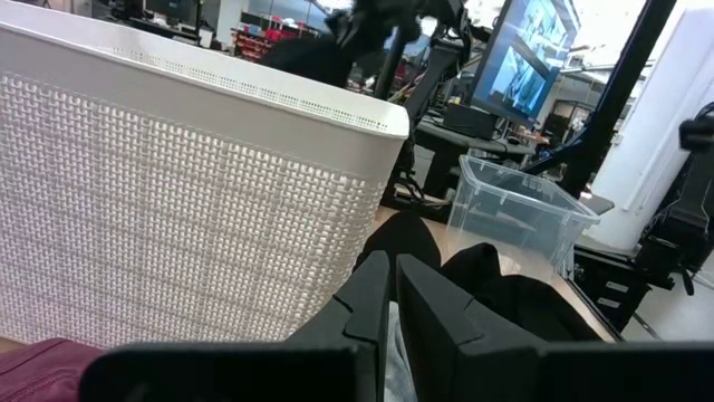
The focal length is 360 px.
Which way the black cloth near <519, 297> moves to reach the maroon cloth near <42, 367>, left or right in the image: left.
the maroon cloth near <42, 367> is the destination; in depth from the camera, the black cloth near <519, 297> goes closer
